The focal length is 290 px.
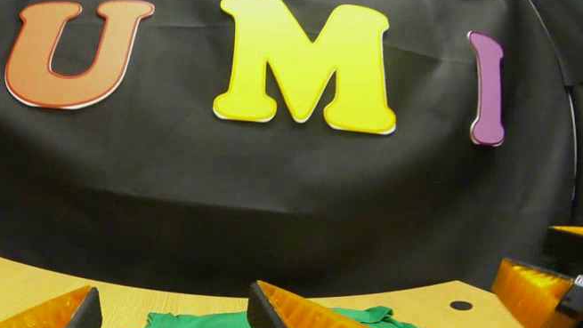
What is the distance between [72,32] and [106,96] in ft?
0.612

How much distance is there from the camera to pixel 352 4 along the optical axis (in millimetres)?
496

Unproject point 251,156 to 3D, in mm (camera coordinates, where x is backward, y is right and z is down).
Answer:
(-451, -63, -13)

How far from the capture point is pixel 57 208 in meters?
0.354

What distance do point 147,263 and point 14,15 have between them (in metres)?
0.662

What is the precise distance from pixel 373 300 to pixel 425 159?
301 mm

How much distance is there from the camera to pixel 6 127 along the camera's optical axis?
306 mm

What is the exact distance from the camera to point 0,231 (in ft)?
1.008

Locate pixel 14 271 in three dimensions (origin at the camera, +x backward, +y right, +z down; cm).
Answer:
(-26.2, -41.6, 21.1)

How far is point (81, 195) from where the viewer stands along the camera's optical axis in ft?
1.209

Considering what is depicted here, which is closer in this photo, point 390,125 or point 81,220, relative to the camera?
point 81,220

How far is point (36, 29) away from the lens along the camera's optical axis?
333mm

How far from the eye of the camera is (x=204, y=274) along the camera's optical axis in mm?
431

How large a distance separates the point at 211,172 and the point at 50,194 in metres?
0.288

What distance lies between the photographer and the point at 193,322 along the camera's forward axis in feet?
1.048

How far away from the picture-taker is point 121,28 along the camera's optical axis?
40.3cm

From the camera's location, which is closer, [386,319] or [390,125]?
[386,319]

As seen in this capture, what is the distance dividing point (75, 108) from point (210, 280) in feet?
1.357

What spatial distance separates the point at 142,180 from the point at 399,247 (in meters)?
0.494

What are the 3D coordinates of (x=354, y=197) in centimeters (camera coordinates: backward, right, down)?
(-47.8, 11.1, 6.3)

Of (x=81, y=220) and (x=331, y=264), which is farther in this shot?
(x=331, y=264)
